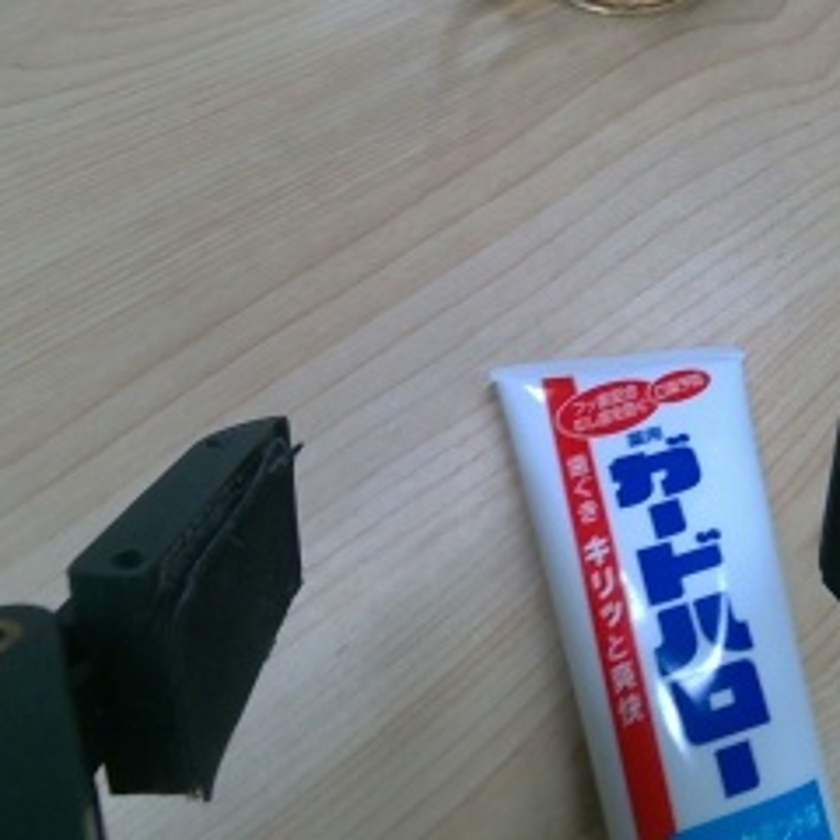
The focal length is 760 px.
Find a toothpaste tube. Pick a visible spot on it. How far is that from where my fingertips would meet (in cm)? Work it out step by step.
Where the fingertips would meet: at (548, 470), depth ≈ 11.4 cm
Toothpaste tube: at (628, 428), depth ≈ 16.7 cm
Ahead = object depth - fingertip depth = 16.7 - 11.4 = 5.3 cm
Right of the fingertips ≈ 2.2 cm
Down from the fingertips ≈ -0.6 cm
Straight-line distance = √(ahead² + right² + down²) = √(5.3² + 2.2² + (-0.6)²) = 5.8 cm
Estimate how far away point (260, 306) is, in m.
0.192
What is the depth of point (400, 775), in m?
0.160
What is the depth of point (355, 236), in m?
0.199
